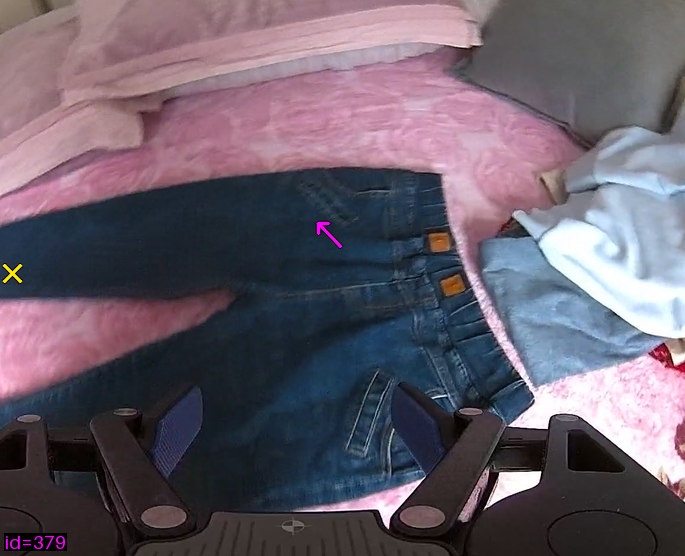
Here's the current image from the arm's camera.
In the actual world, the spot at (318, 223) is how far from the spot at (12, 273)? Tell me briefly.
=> roughly 40.6cm
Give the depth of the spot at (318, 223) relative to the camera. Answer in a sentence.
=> The spot at (318, 223) sits about 50.9cm away.
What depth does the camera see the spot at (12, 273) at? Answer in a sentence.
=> Its depth is about 45.7cm.
